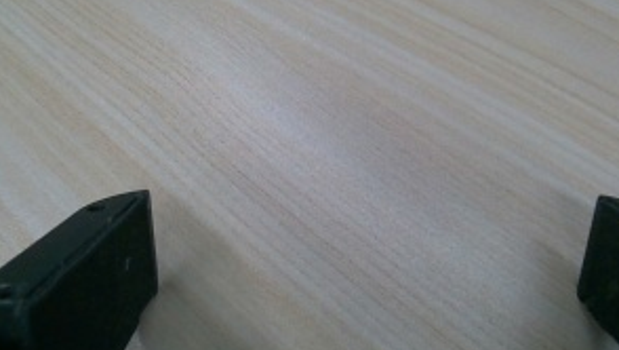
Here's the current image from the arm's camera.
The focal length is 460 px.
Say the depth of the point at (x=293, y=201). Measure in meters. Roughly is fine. About 0.11 m.
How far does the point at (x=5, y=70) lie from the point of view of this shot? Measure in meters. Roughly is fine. About 0.13 m.
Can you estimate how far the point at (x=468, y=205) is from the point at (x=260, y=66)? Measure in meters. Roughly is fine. About 0.07 m.
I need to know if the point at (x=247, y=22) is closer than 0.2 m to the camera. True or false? True.
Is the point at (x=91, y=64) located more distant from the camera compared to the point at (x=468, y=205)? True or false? True.
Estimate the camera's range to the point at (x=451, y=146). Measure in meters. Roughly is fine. About 0.11 m.
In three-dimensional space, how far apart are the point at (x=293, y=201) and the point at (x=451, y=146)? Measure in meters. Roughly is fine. About 0.04 m.
